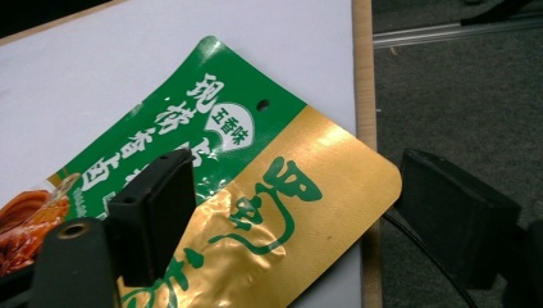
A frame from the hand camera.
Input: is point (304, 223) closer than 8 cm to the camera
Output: No
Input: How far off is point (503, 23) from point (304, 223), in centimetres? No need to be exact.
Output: Looks like 122 cm.
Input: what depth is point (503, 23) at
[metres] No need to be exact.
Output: 0.94 m or so.
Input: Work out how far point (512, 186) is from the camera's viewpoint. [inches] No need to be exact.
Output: About 27 in.
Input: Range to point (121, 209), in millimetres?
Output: Roughly 66 mm from the viewpoint.
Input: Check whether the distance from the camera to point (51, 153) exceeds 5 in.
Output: Yes
